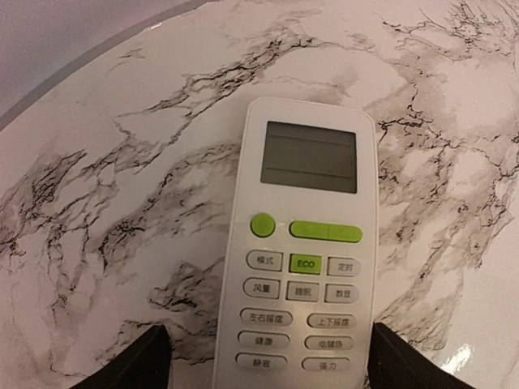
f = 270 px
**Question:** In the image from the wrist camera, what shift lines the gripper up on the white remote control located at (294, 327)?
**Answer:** Just 0.9 cm to the right and 1.2 cm up.

